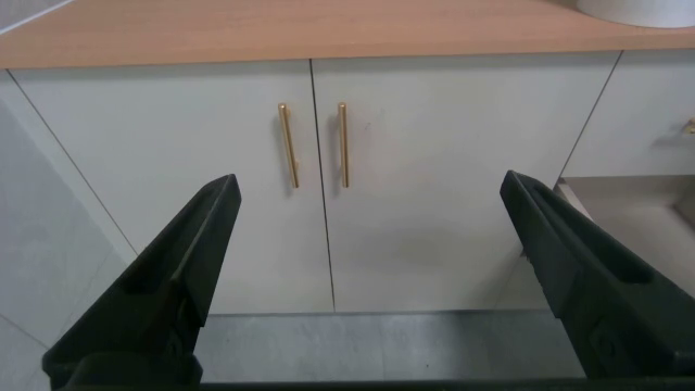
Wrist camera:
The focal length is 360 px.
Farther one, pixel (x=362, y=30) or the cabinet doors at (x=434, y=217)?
The cabinet doors at (x=434, y=217) lies farther out.
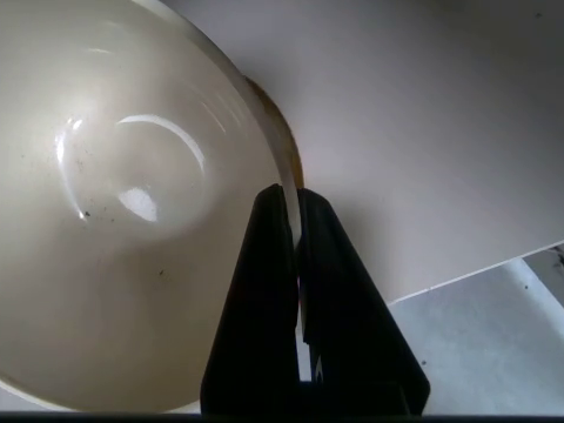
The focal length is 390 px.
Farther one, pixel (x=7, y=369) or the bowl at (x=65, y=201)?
The bowl at (x=65, y=201) lies farther out.
